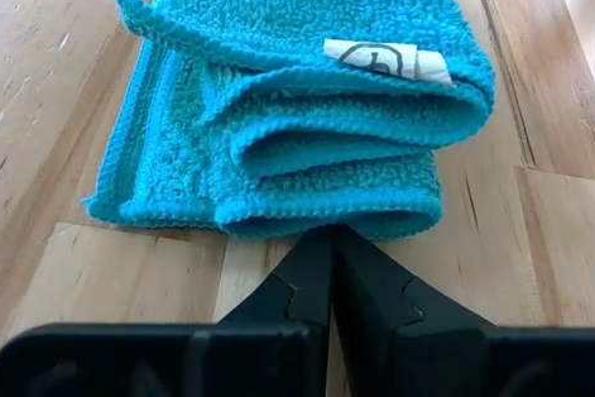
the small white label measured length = 2.6 centimetres
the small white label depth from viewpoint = 8.3 centimetres
